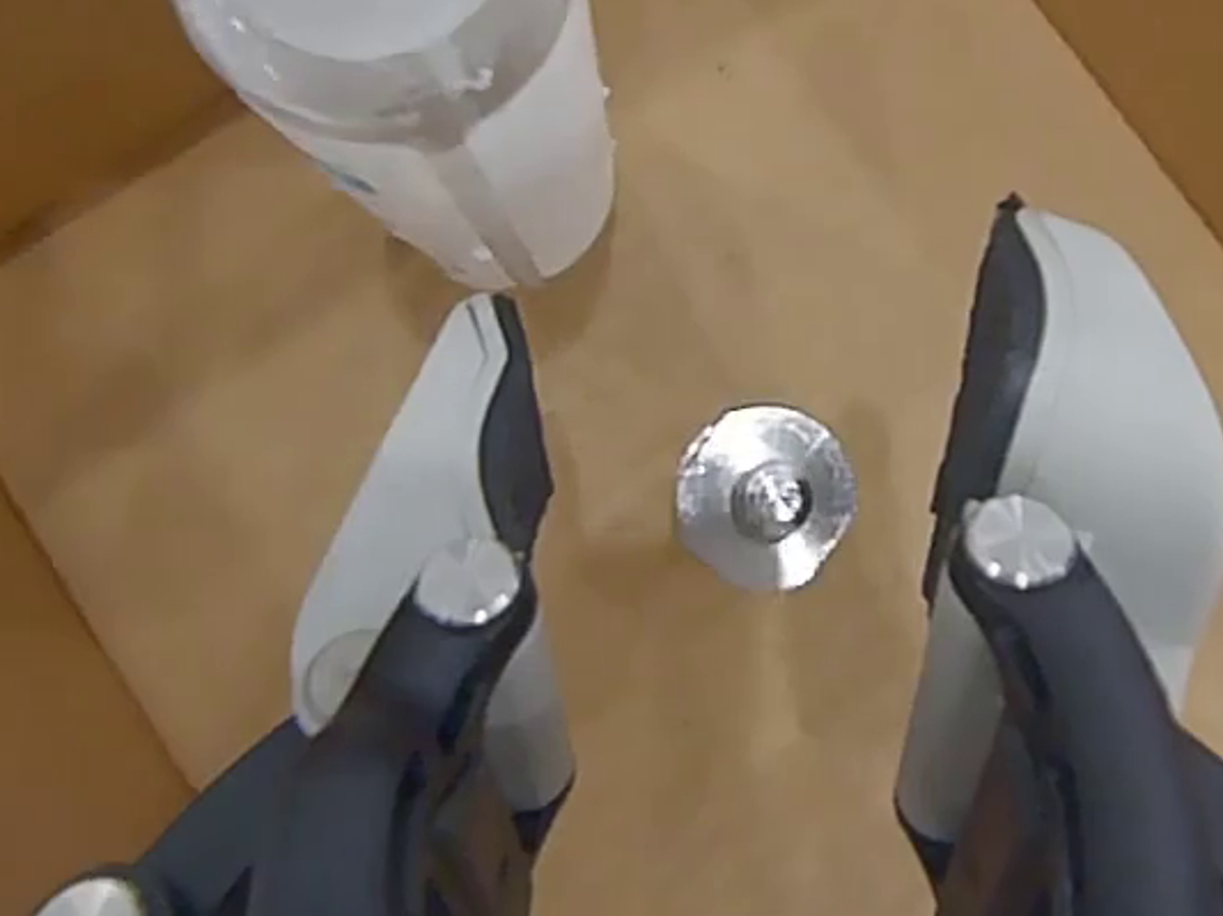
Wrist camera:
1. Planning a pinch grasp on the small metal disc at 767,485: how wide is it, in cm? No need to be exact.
Around 3 centimeters
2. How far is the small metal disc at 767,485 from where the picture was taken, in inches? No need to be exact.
Around 8 inches
